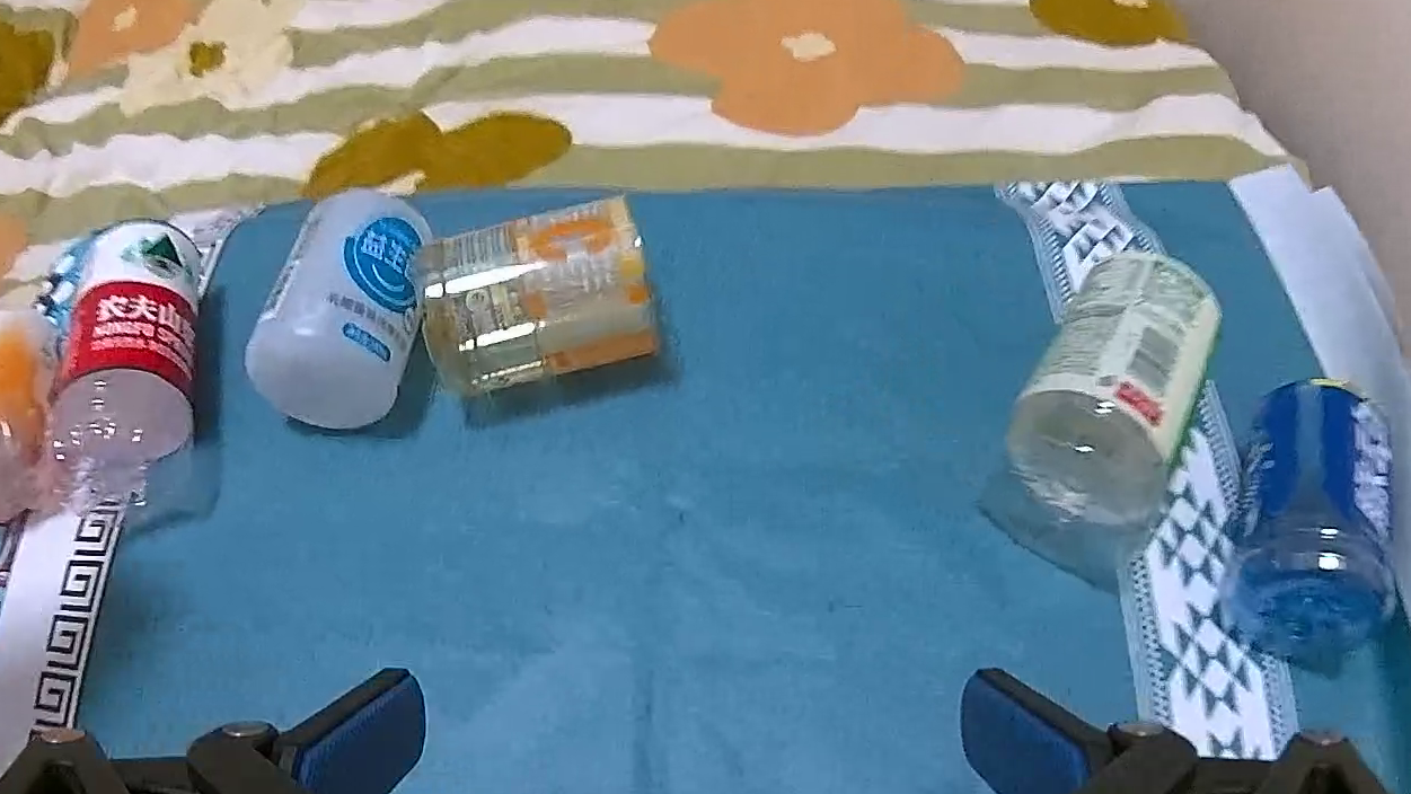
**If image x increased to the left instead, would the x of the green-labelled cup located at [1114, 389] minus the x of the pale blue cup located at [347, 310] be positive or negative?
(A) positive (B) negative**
(B) negative

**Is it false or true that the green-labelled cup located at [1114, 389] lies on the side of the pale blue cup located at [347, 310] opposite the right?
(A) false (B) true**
(A) false

